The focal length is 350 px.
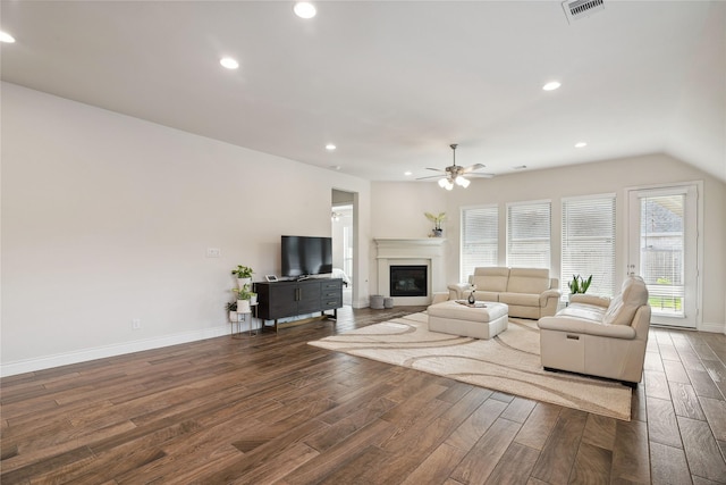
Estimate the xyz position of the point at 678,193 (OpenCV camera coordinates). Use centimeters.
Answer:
(528, -81, 577)

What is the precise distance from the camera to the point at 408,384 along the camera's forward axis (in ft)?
10.9

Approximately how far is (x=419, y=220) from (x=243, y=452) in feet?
22.6

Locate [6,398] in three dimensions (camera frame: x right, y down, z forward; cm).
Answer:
(-310, 135, 300)

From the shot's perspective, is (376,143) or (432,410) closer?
(432,410)

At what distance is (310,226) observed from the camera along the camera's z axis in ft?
22.2

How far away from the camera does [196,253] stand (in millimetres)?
5020

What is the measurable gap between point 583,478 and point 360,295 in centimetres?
618

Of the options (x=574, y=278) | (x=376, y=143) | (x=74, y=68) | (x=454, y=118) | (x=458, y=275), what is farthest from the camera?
(x=458, y=275)

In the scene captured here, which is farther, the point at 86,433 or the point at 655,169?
the point at 655,169

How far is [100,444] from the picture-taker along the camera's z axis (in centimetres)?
230

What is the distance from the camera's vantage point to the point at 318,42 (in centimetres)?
277

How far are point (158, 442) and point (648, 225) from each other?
7578 mm

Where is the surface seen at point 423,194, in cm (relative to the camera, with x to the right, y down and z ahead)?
(149, -117, 850)

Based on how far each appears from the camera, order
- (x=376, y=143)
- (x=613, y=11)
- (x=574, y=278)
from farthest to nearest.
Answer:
(x=574, y=278) → (x=376, y=143) → (x=613, y=11)

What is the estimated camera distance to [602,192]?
6477mm

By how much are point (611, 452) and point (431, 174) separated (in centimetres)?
607

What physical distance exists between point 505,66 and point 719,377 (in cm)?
377

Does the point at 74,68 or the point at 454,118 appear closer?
the point at 74,68

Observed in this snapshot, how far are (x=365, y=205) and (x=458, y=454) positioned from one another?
21.2ft

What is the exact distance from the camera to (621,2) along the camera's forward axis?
2311mm

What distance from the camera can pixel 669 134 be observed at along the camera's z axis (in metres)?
4.91

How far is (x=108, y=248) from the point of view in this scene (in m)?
4.18
